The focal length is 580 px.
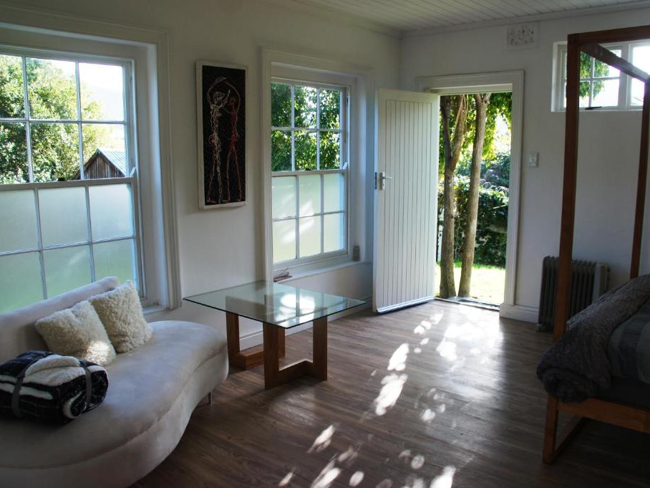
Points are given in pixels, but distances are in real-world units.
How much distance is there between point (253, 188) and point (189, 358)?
170cm

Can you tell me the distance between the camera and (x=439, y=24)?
17.5ft

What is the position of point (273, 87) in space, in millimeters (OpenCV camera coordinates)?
(-409, -1247, 4675)

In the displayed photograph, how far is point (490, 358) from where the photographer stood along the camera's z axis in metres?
4.25

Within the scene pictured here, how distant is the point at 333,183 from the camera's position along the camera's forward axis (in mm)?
5343

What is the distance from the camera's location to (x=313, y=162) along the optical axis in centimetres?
513

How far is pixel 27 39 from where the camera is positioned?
3204 millimetres

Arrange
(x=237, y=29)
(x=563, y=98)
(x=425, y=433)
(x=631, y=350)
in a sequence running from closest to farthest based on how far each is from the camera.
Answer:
(x=631, y=350)
(x=425, y=433)
(x=237, y=29)
(x=563, y=98)

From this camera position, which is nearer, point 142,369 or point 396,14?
point 142,369

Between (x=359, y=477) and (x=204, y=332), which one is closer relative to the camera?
(x=359, y=477)

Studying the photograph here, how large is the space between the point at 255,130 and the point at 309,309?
1.53m

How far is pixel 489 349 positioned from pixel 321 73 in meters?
2.67

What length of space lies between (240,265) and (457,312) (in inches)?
86.6

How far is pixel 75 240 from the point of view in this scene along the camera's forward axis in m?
3.54

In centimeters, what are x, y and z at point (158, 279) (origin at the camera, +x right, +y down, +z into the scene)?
(-113, 24, 397)

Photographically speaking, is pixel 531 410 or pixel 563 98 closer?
pixel 531 410

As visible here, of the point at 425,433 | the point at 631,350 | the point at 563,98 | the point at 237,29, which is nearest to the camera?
the point at 631,350

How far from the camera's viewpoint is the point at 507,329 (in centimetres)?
492

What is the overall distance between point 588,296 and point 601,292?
0.11m

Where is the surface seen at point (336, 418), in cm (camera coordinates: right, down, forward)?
(7, 98, 330)

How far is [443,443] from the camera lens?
3.03m

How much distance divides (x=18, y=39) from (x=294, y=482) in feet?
8.90

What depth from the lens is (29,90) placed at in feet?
10.7
